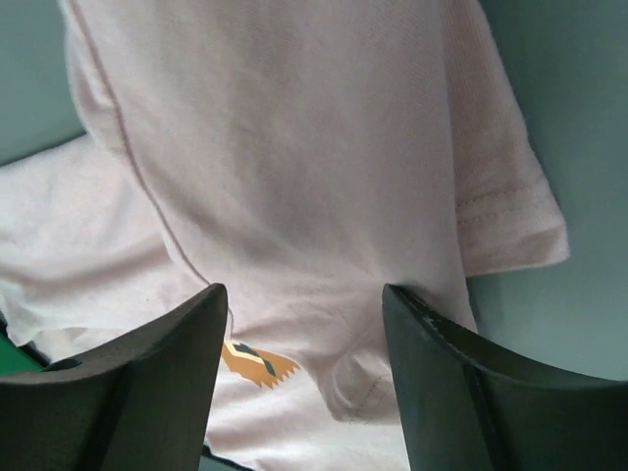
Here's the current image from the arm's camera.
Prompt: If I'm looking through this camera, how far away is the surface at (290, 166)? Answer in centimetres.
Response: around 13.5 cm

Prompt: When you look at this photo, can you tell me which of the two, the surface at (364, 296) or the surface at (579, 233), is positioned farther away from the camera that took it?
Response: the surface at (364, 296)

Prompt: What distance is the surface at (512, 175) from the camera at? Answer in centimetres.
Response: around 10.7 cm

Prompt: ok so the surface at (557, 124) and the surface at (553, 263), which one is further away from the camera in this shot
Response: the surface at (553, 263)

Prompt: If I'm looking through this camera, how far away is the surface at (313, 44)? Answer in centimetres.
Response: around 10.7 cm

